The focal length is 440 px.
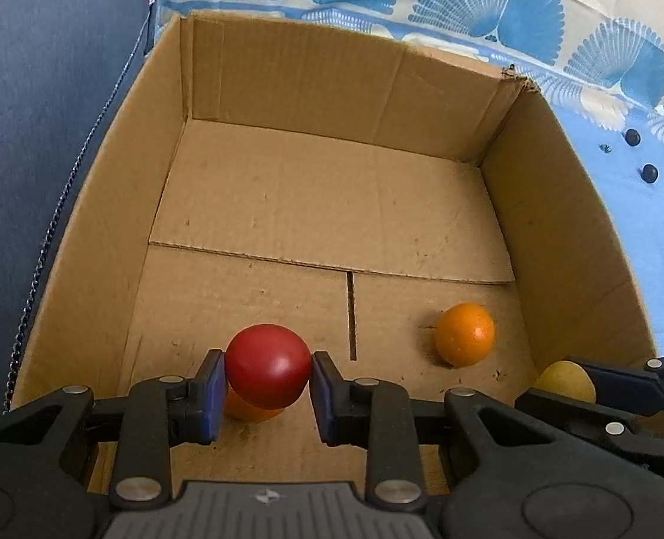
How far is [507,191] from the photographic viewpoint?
13.42 inches

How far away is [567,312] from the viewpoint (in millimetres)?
259

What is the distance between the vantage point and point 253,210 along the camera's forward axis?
0.302 metres

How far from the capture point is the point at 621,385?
0.149 m

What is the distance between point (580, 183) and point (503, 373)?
0.445ft

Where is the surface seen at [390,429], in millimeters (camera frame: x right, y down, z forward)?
(12, 32, 84)

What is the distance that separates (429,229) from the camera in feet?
1.084

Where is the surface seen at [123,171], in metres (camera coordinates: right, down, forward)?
(-0.106, -0.050, 0.203)

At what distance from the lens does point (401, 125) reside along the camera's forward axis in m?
0.350

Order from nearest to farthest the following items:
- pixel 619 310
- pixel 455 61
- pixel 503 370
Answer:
pixel 619 310 < pixel 503 370 < pixel 455 61

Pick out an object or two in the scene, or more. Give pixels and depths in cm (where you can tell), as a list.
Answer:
- open cardboard box (318, 55): 29.8 cm
- orange (250, 411)
- red round fruit (268, 364): 13.7 cm

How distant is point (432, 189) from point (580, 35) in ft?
1.667

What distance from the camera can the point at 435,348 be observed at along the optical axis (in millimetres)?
275

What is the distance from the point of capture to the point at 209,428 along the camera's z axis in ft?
0.327

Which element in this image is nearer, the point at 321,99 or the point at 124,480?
the point at 124,480

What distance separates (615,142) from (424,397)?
53.5cm

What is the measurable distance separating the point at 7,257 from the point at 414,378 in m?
0.244
